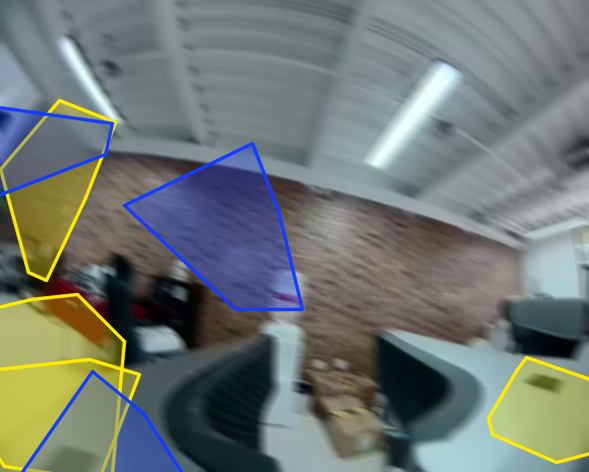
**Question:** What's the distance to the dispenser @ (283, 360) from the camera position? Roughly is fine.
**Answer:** 130 cm.

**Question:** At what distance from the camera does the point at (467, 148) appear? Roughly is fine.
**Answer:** 152 cm.

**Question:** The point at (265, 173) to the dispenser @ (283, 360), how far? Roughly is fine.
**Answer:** 204 cm.

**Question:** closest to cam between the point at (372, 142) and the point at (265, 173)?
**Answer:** The point at (372, 142).

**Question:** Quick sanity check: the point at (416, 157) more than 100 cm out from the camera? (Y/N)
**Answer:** Y.

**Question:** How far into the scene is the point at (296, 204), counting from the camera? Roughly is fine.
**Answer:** 227 cm.

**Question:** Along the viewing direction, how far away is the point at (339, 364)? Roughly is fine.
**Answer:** 181 cm.

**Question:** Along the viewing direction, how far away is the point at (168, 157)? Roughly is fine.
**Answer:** 229 cm.

